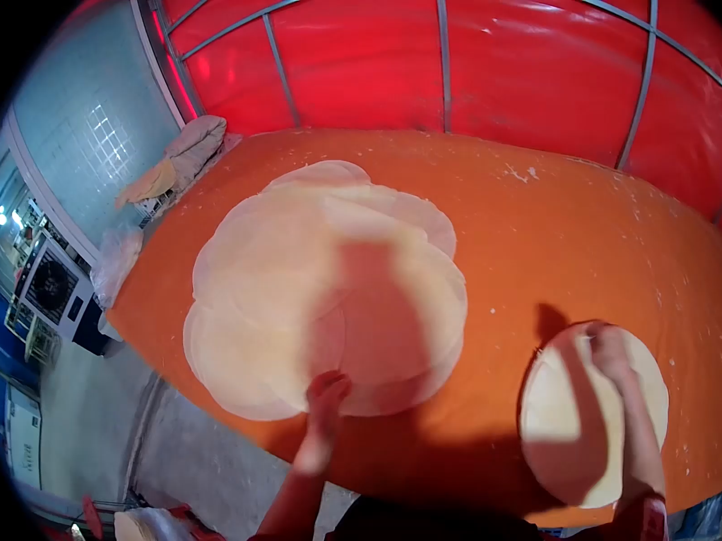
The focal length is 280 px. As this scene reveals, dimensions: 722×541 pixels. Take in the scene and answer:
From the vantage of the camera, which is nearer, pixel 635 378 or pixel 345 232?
pixel 635 378

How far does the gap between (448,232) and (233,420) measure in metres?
0.679

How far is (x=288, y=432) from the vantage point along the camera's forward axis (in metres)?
0.457

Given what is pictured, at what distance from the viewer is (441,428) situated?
0.414m

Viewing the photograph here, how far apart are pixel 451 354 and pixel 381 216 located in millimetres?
419

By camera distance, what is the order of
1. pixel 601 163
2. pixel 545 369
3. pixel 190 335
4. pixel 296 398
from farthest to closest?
1. pixel 601 163
2. pixel 190 335
3. pixel 296 398
4. pixel 545 369

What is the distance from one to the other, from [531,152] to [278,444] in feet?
3.980

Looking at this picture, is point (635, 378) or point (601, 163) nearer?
point (635, 378)

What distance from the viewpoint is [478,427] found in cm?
40.2

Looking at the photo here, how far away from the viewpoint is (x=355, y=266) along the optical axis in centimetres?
66.8

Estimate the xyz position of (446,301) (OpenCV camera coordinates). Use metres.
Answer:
(0.181, 0.066, 0.569)

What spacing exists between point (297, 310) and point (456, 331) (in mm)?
354

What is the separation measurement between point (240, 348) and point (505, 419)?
581 mm

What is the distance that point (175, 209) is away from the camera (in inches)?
46.33

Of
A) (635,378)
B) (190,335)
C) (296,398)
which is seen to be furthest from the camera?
(190,335)

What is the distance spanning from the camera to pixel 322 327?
23.20 inches

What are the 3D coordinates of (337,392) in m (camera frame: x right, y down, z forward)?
(-0.039, 0.186, 0.395)

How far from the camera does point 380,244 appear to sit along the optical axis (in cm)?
69.5

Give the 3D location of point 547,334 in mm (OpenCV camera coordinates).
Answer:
(392, 131, 479)

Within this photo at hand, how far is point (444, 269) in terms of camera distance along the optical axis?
0.614m

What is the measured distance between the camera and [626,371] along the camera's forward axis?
0.222 m

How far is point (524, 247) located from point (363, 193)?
19.07 inches

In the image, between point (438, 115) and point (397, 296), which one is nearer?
point (397, 296)
